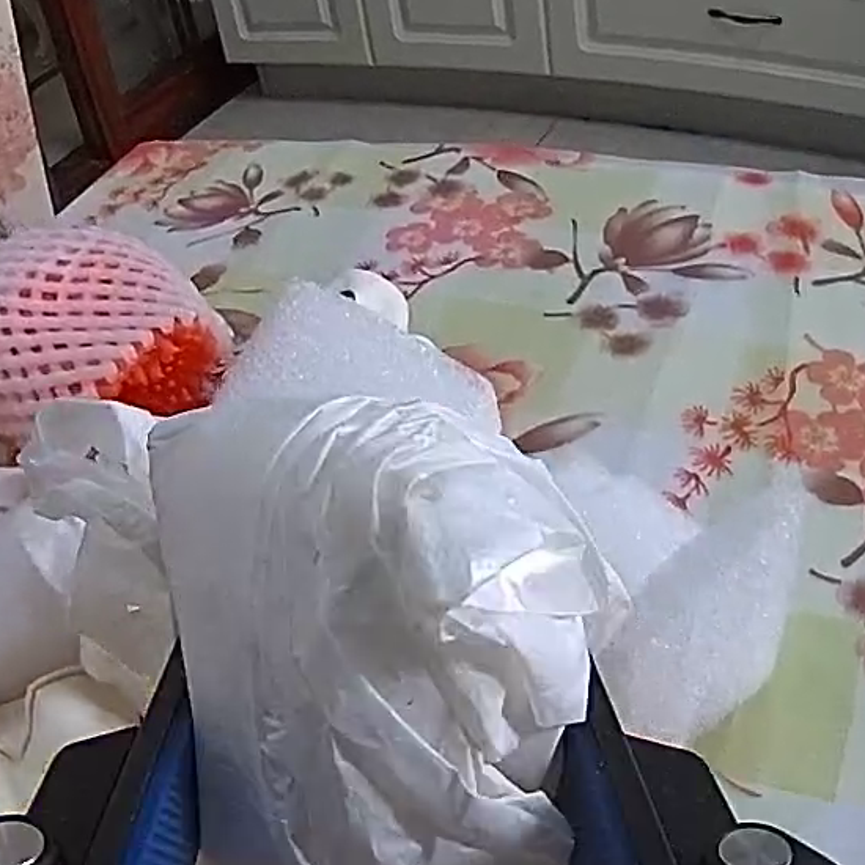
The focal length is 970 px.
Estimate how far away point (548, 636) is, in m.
0.095
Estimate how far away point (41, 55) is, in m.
1.876
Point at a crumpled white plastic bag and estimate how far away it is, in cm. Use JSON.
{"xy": [384, 650], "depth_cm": 9.1}
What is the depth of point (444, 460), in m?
0.098
